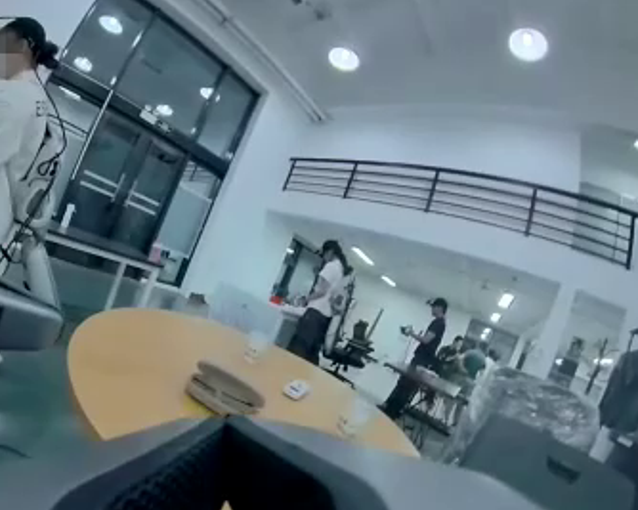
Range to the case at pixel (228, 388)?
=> About 52 cm
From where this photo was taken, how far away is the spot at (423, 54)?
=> About 407 cm
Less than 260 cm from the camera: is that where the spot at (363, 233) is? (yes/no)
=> No
